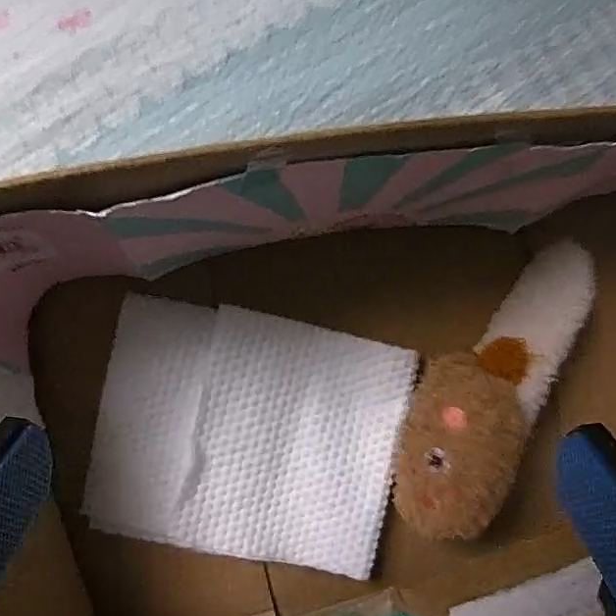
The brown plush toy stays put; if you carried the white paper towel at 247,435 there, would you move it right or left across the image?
Right

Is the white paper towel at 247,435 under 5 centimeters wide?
No

